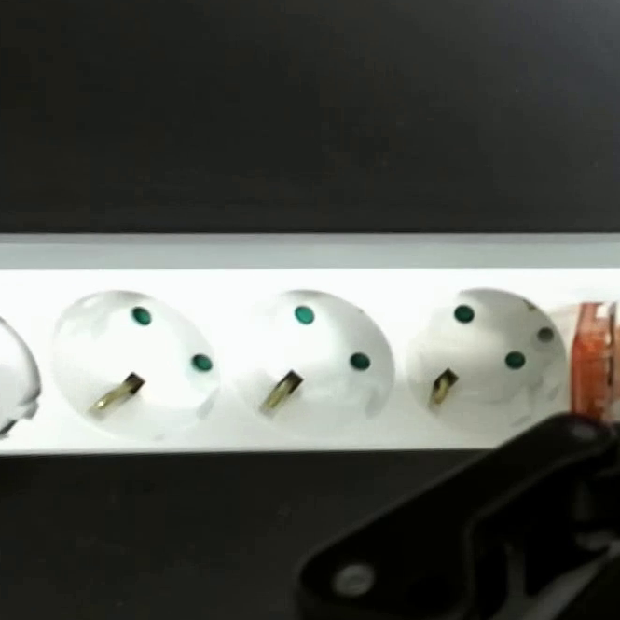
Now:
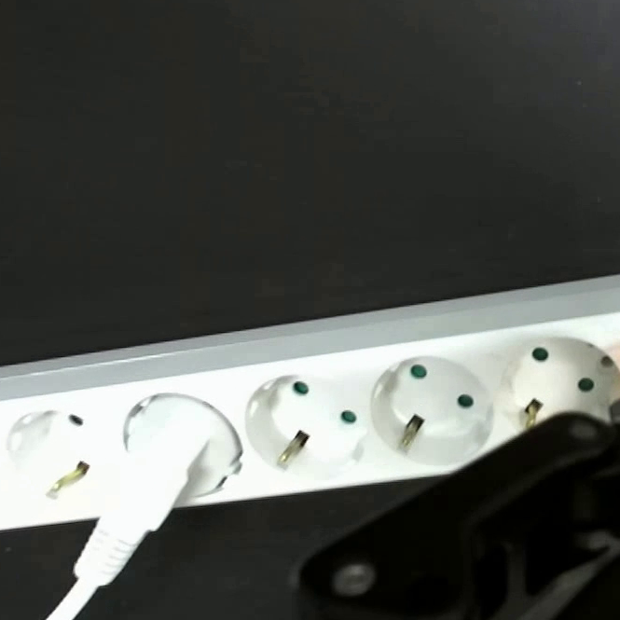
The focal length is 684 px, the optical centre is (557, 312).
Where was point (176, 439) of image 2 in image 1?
out of view
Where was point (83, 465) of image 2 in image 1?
out of view
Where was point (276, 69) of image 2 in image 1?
out of view
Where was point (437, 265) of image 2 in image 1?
[349, 189]
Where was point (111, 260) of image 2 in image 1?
out of view
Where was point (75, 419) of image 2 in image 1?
out of view
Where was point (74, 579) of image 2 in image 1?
out of view
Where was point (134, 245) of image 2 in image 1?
out of view
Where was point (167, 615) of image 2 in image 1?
out of view
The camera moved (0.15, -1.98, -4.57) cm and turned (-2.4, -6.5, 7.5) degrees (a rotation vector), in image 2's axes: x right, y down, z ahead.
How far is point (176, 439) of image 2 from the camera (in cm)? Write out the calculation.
In image 1: out of view, so can't triangulate
Estimated depth ≈ 21.3 cm
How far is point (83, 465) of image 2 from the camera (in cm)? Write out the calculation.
In image 1: out of view, so can't triangulate
Estimated depth ≈ 24.5 cm
